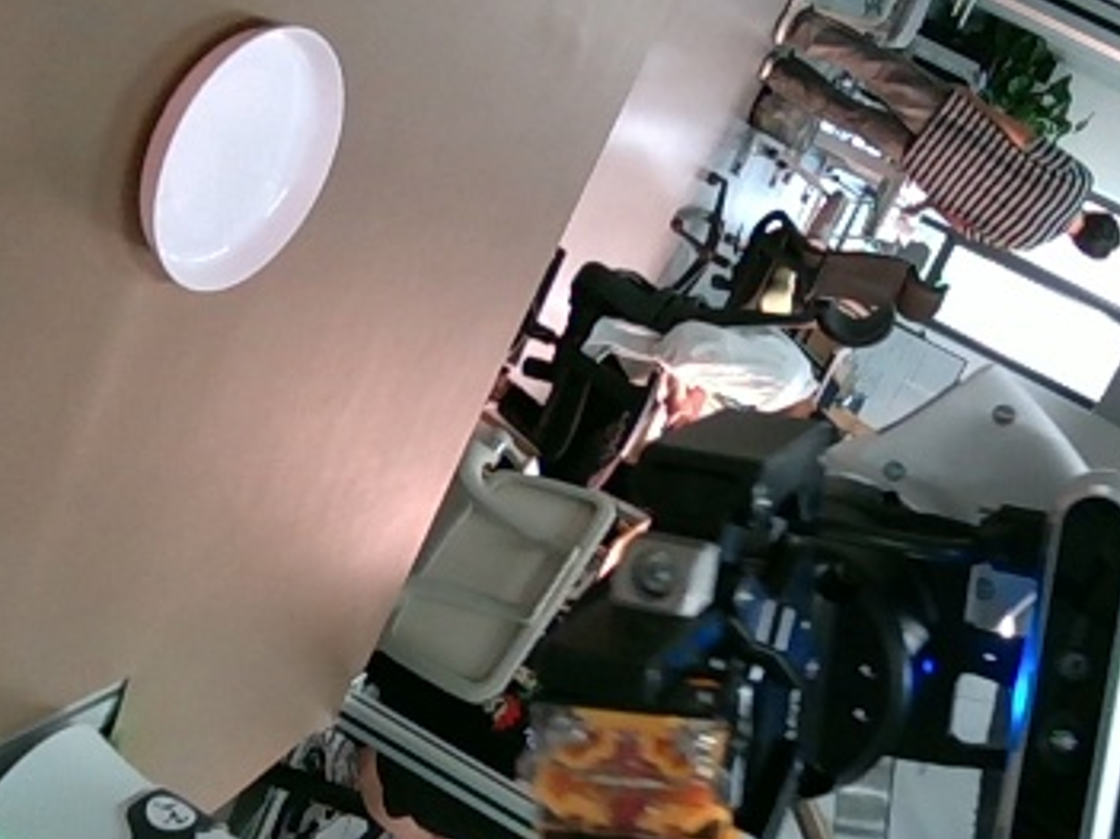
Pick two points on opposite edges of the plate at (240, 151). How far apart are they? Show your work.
Physical size: about 18.5 cm
Opposite edges: (182, 281), (299, 26)
Size in pixels = sqrt((299 - 182)^2 + (281 - 26)^2) = 281 px
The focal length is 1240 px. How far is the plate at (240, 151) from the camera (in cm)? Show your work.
Distance = focal length * physical size / size in pixels = 1240 * 18.5 / 281 = 81.6 cm
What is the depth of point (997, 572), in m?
0.324
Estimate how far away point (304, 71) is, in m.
0.834
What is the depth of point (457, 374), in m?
1.450
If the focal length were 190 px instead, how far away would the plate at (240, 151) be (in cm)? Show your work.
Distance = focal length * physical size / size in pixels = 190 * 18.5 / 281 = 12.5 cm
